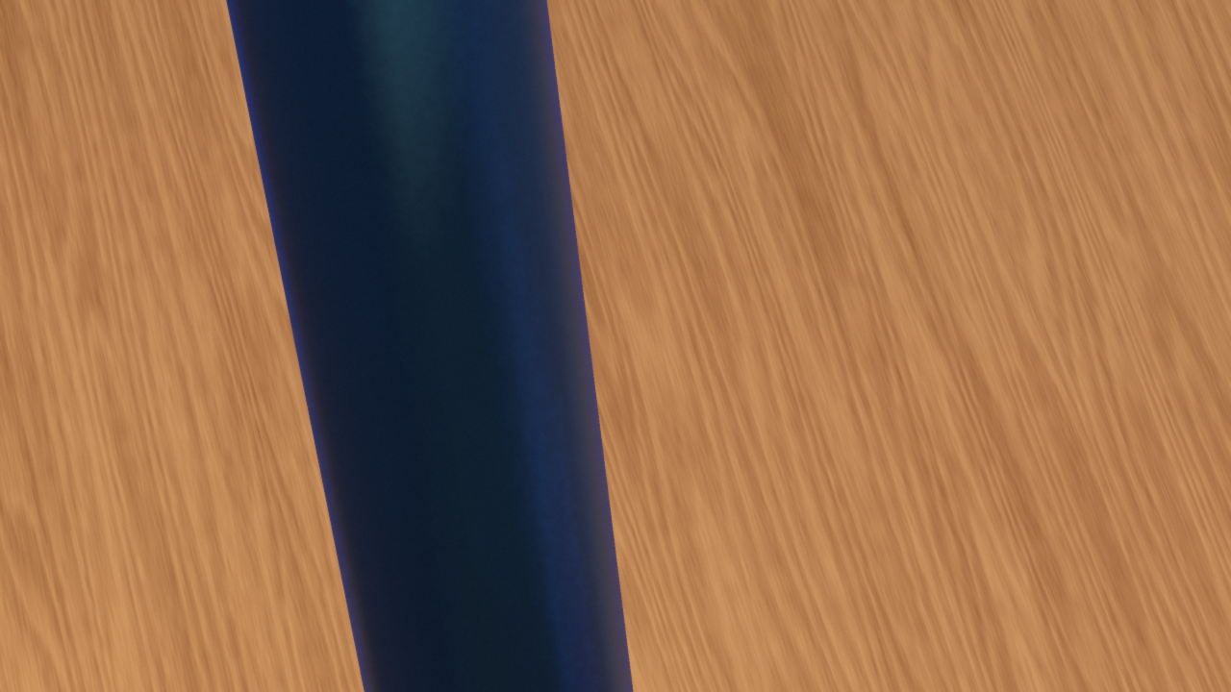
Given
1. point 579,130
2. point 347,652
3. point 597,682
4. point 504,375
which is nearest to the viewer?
point 504,375

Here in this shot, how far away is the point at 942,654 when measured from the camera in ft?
3.951

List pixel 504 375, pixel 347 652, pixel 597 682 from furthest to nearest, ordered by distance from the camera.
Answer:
pixel 347 652 → pixel 597 682 → pixel 504 375

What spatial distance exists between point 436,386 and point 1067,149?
1.992ft

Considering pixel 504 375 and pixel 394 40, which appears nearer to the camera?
pixel 394 40

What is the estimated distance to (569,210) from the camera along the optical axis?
712mm

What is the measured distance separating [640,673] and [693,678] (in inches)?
0.59

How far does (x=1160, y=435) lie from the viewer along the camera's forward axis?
4.055 ft

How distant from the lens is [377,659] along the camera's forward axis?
30.74 inches

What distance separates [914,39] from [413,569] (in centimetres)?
60.3

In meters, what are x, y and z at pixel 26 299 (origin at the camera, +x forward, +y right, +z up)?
(1.313, -0.172, 0.014)

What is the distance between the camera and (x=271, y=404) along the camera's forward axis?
1.280 meters

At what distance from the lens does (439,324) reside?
27.68 inches

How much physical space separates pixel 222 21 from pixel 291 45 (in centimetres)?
70.8

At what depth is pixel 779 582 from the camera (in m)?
1.224

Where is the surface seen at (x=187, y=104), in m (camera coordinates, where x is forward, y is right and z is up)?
(1.348, -0.129, 0.073)

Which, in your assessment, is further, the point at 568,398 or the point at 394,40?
the point at 568,398

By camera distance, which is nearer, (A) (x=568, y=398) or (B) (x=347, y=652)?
(A) (x=568, y=398)

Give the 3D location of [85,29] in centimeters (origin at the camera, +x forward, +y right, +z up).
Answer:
(137.0, -16.2, 9.7)

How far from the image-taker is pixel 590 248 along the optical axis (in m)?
1.298

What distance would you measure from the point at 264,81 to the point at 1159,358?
0.613 m

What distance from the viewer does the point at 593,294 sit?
4.226ft

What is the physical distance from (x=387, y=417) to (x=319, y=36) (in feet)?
0.283
